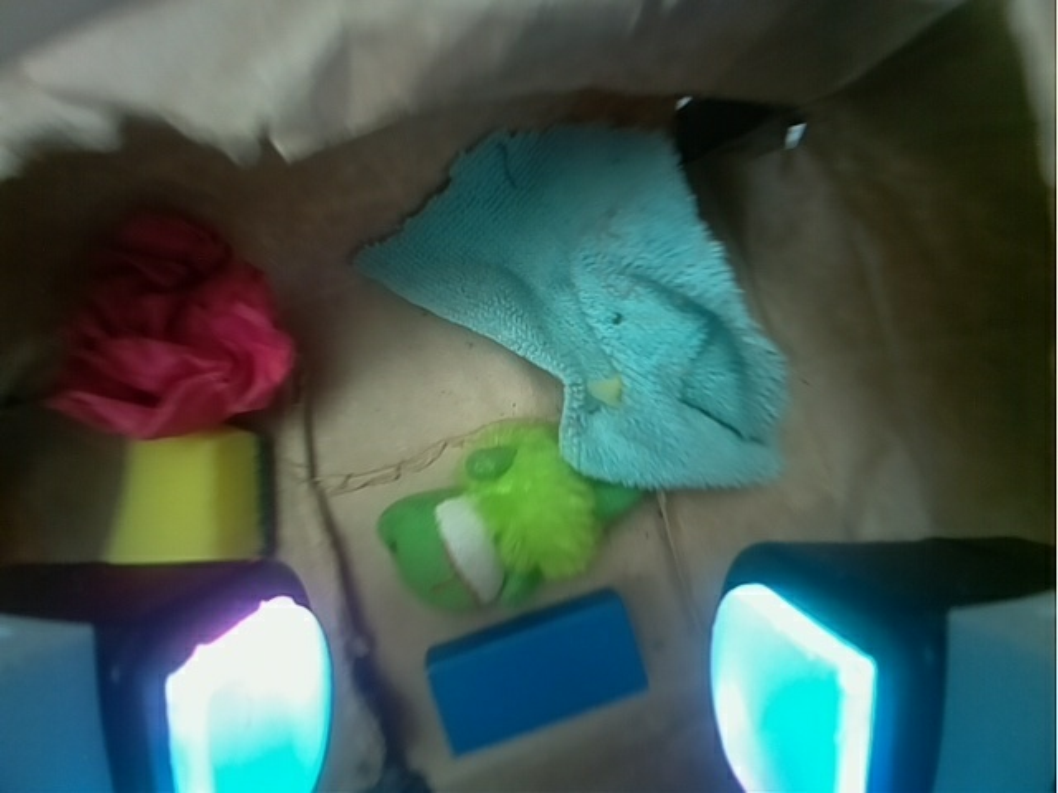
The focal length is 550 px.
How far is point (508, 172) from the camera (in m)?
0.17
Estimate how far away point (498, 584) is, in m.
0.14
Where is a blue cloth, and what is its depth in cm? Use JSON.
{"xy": [663, 346], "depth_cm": 13.3}
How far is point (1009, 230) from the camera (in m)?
0.10
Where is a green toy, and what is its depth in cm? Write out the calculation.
Pixel: (523, 521)
Opposite edges: (417, 594), (571, 470)
Apparent span = √((571 − 417)² + (594 − 470)²) = 198 px
True span ≈ 5.3 cm
Distance from the camera = focal length × true span ÷ apparent span = 550 × 5.3 ÷ 198 = 14.7 cm
